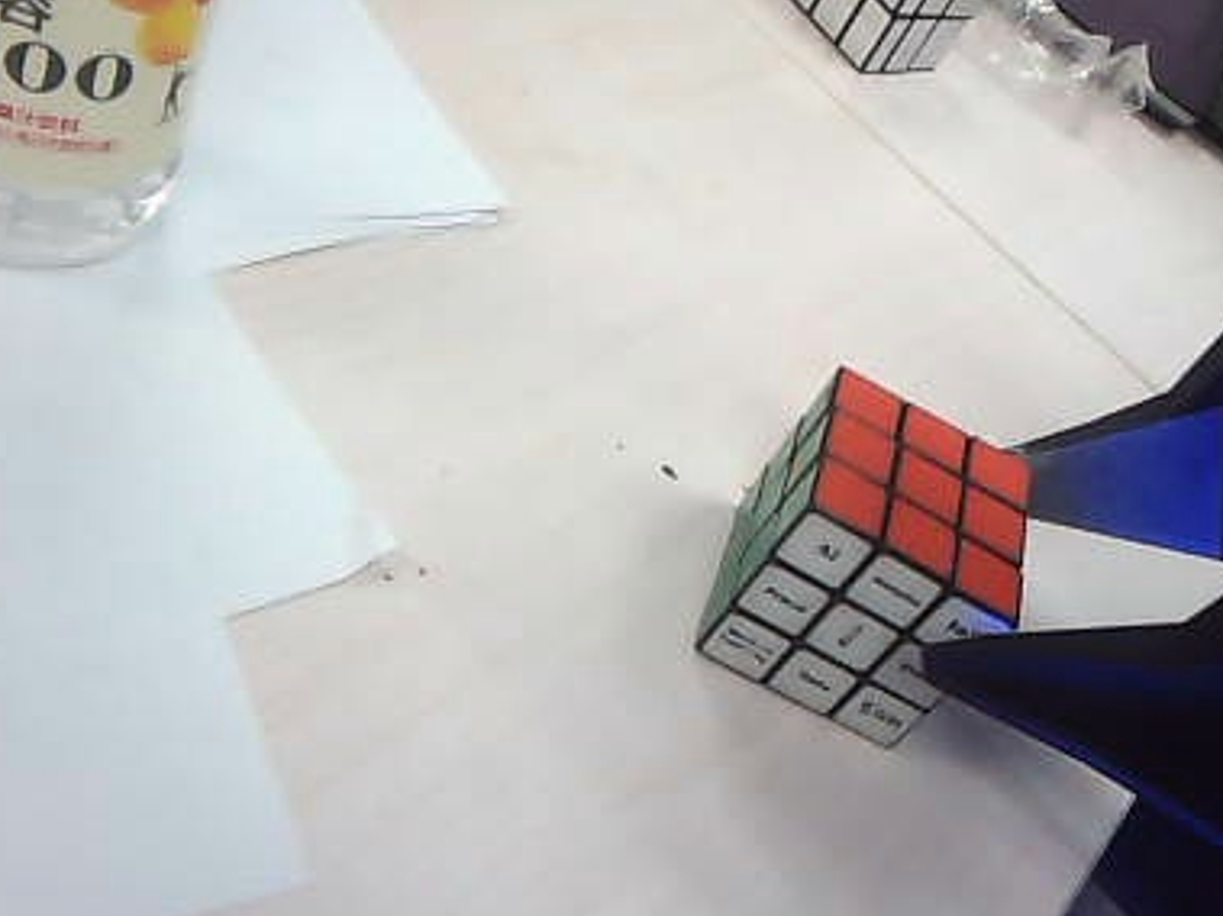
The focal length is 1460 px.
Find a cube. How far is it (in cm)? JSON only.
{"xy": [879, 530], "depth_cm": 32.6}
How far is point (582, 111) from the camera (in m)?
0.486
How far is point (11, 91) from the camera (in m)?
0.296
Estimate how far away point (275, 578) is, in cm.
30.9
